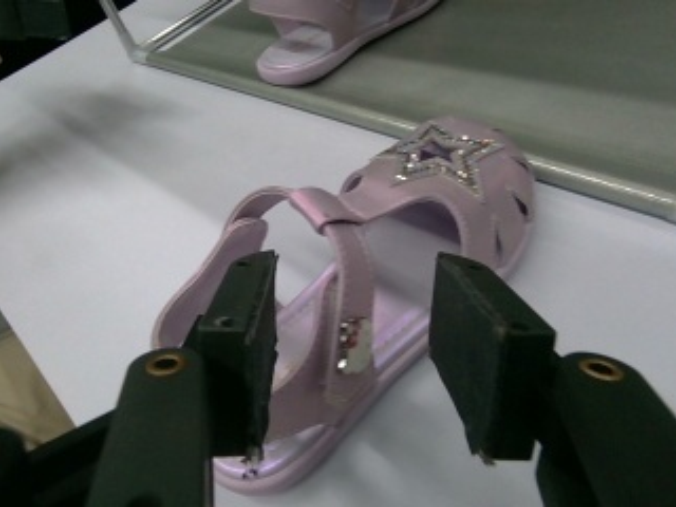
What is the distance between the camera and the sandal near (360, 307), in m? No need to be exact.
0.13
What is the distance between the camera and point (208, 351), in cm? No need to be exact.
7
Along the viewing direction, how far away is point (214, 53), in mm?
394
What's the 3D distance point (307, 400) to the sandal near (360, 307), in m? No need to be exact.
0.03
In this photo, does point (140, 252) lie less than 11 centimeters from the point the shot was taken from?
no
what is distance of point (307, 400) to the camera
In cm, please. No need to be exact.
12
